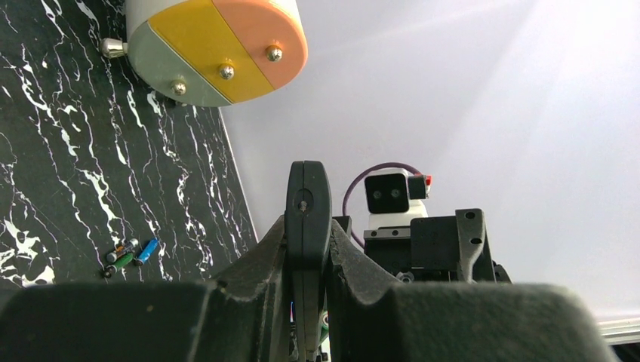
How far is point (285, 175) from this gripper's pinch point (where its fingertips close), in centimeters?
67.8

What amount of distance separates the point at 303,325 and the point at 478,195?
750mm

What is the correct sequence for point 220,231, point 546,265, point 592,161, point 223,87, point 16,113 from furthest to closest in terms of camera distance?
point 546,265, point 592,161, point 220,231, point 223,87, point 16,113

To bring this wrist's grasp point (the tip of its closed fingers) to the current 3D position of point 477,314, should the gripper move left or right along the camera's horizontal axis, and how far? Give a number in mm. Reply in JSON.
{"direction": "right", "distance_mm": 19}

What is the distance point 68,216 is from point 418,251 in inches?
13.38

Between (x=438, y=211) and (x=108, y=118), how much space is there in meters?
0.685

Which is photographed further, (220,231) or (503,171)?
(503,171)

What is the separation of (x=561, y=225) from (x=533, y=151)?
0.189 meters

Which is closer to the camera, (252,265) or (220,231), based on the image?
(252,265)

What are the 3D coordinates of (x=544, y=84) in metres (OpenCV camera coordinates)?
(0.485, -0.211, 0.679)

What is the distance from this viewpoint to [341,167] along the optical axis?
0.794 m

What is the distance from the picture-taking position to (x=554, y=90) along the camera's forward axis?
0.678 m

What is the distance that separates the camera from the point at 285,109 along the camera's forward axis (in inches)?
31.17

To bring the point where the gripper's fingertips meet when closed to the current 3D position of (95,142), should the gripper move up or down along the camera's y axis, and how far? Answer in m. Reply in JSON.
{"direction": "up", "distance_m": 0.066}

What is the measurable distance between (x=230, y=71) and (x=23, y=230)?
30.1cm

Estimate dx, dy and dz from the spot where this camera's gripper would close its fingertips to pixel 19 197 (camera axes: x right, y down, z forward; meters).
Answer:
(-0.257, -0.006, 0.134)

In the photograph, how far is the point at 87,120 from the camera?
1.227 feet

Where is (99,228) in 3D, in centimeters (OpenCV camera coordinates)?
(-23.7, 4.9, 35.6)

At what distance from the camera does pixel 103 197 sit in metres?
0.372

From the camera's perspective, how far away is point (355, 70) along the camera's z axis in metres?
0.749

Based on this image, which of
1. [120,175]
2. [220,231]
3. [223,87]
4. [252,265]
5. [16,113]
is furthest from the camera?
[220,231]

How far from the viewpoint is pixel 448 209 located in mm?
772

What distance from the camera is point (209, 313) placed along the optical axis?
0.119 ft

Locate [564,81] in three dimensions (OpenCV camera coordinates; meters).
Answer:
(0.523, -0.215, 0.671)

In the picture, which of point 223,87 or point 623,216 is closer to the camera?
point 223,87

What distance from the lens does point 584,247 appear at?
745 mm

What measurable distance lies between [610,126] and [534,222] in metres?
0.248
